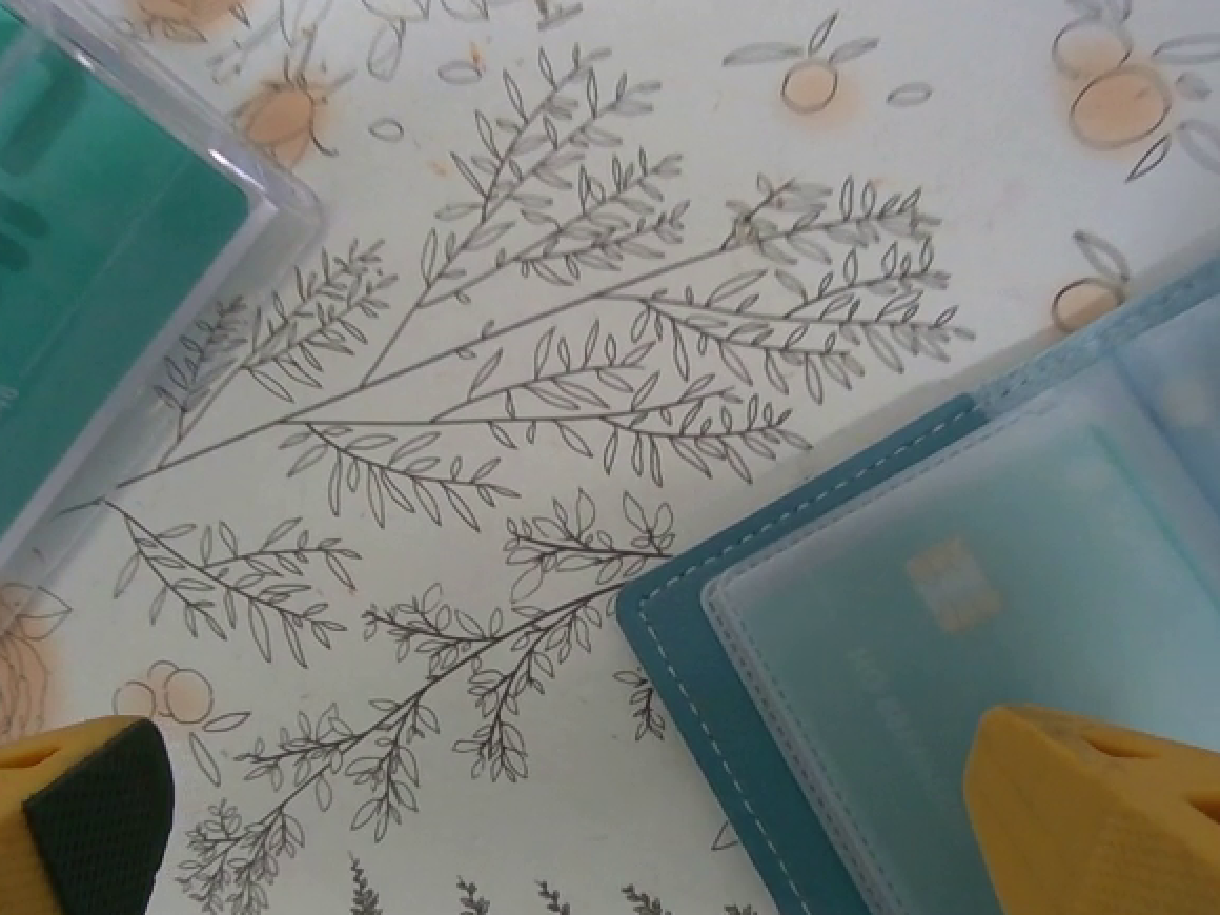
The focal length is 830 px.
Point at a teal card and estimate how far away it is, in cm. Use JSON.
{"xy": [74, 257], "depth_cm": 12.5}
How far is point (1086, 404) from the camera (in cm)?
10.9
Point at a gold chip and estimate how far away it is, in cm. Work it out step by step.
Location: (958, 579)
Edge pixels: (929, 547), (976, 626)
Apparent size = sqrt((976 - 929)**2 + (626 - 547)**2) = 92 px
True size ~ 1.2 cm
Distance = focal length * true size / apparent size = 830 * 1.2 / 92 = 10.8 cm
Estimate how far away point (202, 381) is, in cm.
14.5
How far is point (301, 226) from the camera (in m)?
0.139
